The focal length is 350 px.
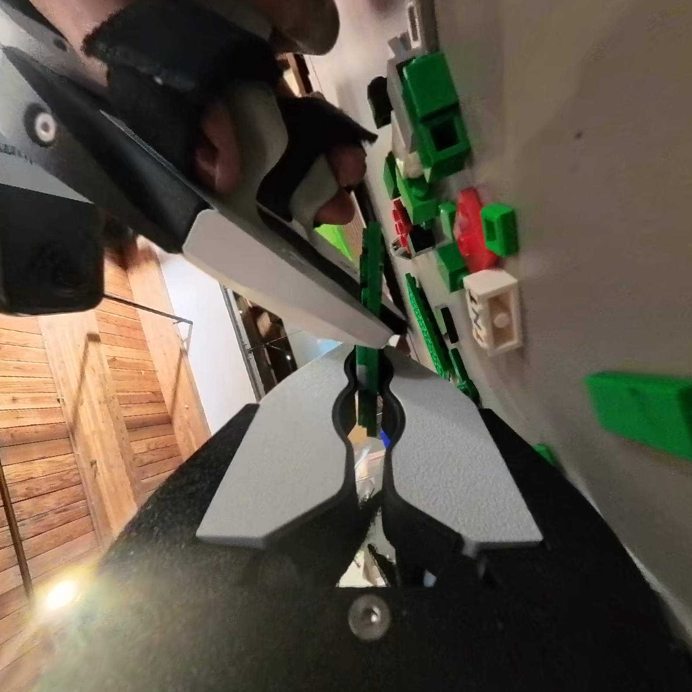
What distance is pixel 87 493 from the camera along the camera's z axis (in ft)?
9.435

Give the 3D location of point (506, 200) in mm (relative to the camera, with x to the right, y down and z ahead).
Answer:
(29, -26, 64)

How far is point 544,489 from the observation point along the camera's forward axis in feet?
0.224

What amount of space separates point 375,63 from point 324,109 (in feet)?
0.084

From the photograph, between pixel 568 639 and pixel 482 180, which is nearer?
pixel 568 639

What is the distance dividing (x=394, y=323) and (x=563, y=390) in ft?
0.251

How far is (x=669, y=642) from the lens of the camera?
45 mm

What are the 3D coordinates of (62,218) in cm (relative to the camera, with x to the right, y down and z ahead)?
(-11.6, -5.1, 15.7)

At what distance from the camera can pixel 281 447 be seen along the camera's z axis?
0.267 feet

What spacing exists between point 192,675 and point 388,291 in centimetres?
34.1

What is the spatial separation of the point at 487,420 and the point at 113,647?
83 mm

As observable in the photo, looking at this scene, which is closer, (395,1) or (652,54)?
(652,54)

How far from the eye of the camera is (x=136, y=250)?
454.7 cm

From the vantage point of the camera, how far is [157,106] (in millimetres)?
89

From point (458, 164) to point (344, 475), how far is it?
0.234 ft

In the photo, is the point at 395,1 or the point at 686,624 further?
the point at 395,1

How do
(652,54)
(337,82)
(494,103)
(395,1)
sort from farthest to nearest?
(337,82), (395,1), (494,103), (652,54)

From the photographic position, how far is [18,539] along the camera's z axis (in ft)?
7.557

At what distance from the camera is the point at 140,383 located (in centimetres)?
396.8

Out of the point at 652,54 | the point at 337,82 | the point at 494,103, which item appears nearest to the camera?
the point at 652,54

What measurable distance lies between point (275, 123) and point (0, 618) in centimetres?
329.2

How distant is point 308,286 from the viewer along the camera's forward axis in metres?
0.093

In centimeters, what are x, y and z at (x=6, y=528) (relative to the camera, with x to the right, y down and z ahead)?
(-217.0, 118.8, 230.5)
